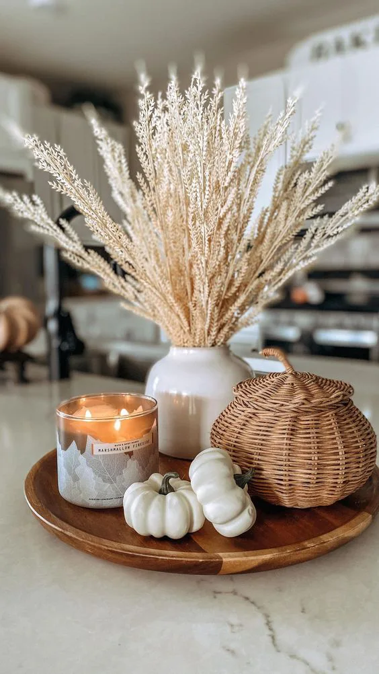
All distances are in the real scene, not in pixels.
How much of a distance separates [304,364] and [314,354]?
2.23 meters

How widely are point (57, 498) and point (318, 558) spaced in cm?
26

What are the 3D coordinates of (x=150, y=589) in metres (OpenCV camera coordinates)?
(-0.03, 0.21, 0.42)

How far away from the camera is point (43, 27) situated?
9.12 ft

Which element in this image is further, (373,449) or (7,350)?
(7,350)

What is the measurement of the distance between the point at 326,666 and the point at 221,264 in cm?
42

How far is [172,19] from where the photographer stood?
2689mm

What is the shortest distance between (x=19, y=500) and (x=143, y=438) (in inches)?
7.6

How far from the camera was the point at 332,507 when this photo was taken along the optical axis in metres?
0.51

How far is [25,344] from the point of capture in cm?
130

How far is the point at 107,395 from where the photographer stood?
617 millimetres

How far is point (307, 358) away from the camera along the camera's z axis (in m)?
1.55

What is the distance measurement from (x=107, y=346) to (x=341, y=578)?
1.93m

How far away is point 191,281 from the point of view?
642mm

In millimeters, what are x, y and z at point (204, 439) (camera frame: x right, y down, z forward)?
(18, 123, 630)

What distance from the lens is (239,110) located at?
1.67ft

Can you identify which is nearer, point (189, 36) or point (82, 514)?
point (82, 514)

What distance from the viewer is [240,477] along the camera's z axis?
0.47 m

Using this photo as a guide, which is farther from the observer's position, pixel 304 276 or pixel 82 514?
pixel 304 276

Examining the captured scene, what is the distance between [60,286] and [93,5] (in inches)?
76.8

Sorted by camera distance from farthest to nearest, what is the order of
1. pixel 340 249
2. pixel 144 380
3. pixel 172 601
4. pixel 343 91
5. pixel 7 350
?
1. pixel 340 249
2. pixel 343 91
3. pixel 144 380
4. pixel 7 350
5. pixel 172 601

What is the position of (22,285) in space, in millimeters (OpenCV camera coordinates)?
(-1006, -310, 3148)

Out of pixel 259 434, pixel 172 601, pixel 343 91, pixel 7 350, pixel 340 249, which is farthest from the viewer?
pixel 340 249
